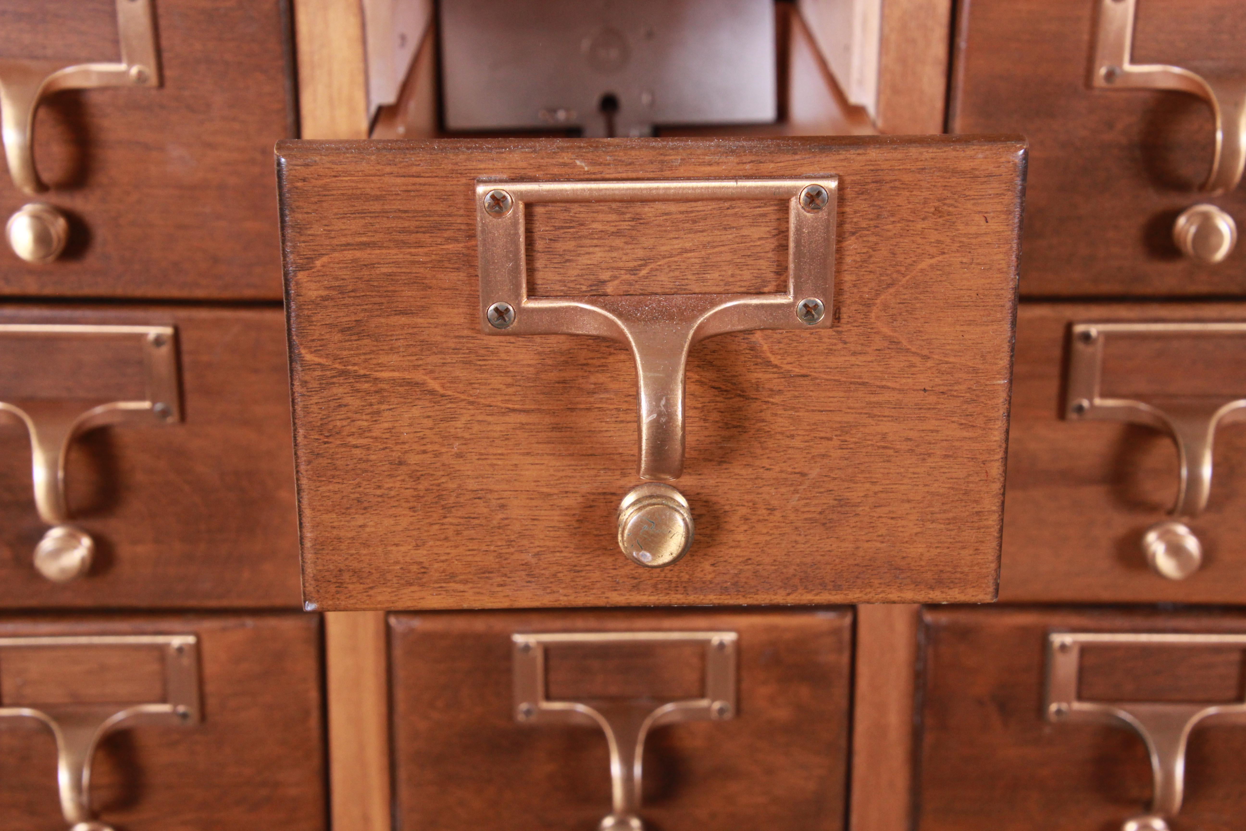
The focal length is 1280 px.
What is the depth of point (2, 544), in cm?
35.7
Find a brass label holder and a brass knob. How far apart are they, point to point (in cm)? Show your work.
Brass label holder: pixel (656, 314), depth ≈ 27.4 cm
Brass knob: pixel (654, 525), depth ≈ 27.9 cm
Gap across the image ≈ 4.6 cm
Depth gap = 27.9 - 27.4 = 0.5 cm
Distance = √(gap across the image² + depth gap²) = √(4.6² + 0.5²) = 4.6 cm
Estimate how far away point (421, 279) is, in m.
0.27
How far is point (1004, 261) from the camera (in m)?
0.28
